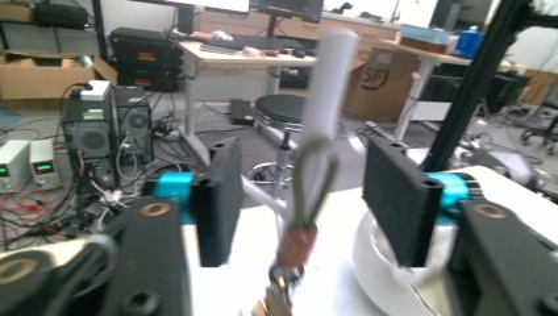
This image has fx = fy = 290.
> If I'm looking through this camera, how far away is the point at column 234, row 82?
A: 1.86m B: 3.21m C: 1.07m D: 5.55m
A
> Compute the depth of the point at column 95, row 30 in camera coordinates.
A: 9.25m B: 1.13m C: 2.27m D: 4.59m
C
> Tell me the distance between the point at column 342, row 140 and the point at column 20, row 202.
A: 1.98m B: 1.41m
A
> How much depth separates the point at column 115, row 104 from the point at column 342, row 140?
A: 0.13m B: 0.48m C: 0.25m D: 0.92m
D
> I'd like to know which is nearer the camera: the point at column 438, row 75 or the point at column 20, row 202.
A: the point at column 20, row 202 B: the point at column 438, row 75
A
> Checking: how far is the point at column 392, row 115 from my camera right now?
A: 2.77m B: 1.66m
A
